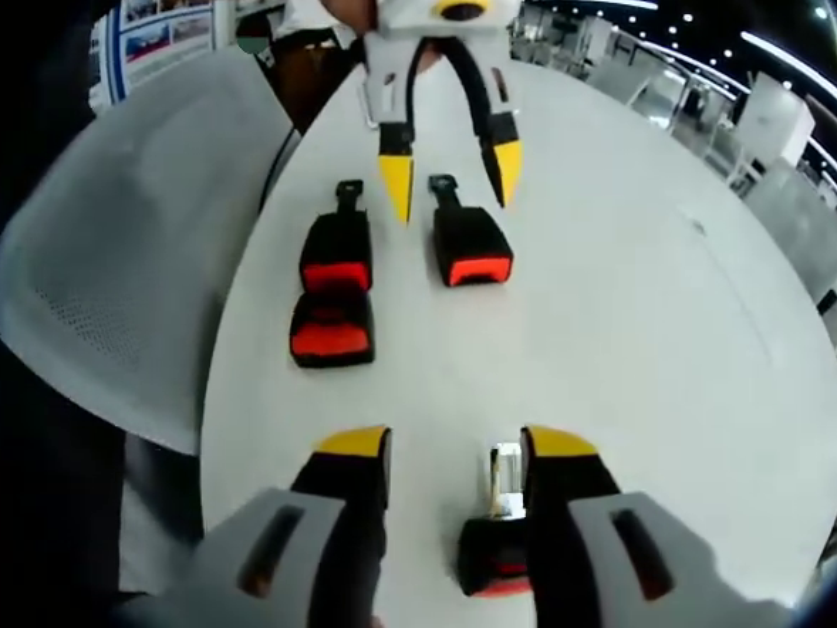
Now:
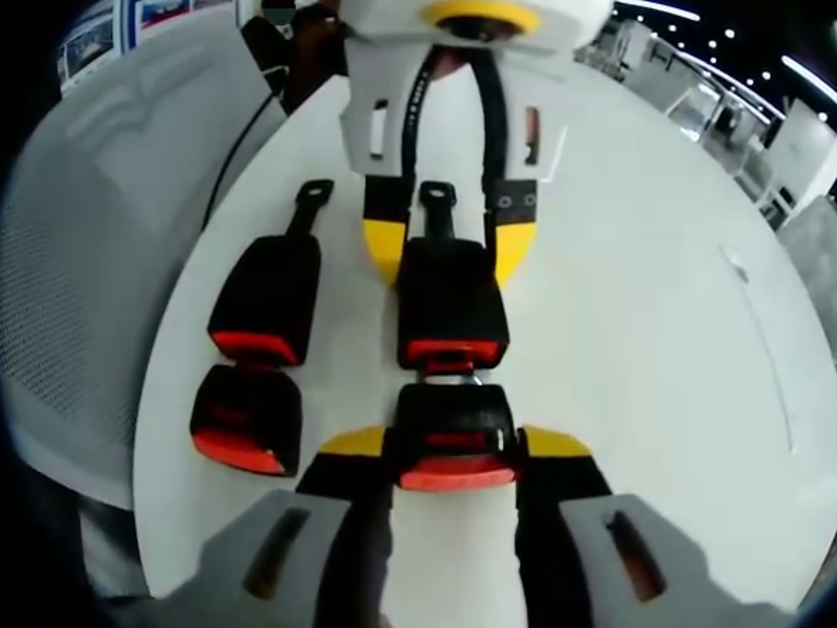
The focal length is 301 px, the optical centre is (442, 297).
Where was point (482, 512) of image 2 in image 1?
[514, 377]
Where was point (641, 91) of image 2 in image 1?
[605, 86]
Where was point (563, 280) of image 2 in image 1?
[543, 231]
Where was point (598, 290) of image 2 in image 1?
[570, 237]
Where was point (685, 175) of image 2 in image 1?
[645, 155]
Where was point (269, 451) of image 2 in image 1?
[361, 332]
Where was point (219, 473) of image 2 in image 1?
[302, 383]
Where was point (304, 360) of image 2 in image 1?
[372, 288]
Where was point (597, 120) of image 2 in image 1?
[562, 118]
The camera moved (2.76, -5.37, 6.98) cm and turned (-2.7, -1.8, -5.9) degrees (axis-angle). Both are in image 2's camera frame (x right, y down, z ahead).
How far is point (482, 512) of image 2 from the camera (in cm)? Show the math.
Match in image 1: (514, 377)
Lens distortion: too large to triangulate
Depth: about 11.4 cm
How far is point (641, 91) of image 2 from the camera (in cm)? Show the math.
Match in image 1: (605, 86)
Lens distortion: too large to triangulate
Depth: about 100.3 cm
